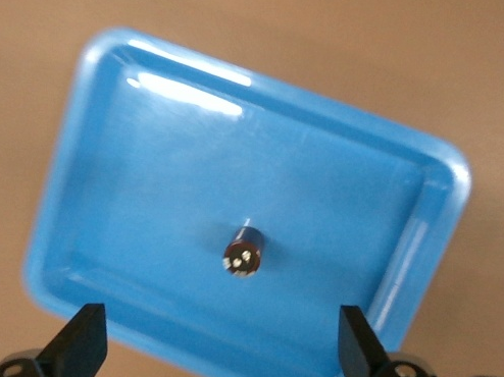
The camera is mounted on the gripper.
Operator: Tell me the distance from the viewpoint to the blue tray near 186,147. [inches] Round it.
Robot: 14 inches
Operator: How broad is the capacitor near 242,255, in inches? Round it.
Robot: 1 inch
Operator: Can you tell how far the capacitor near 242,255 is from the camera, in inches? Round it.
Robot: 12 inches
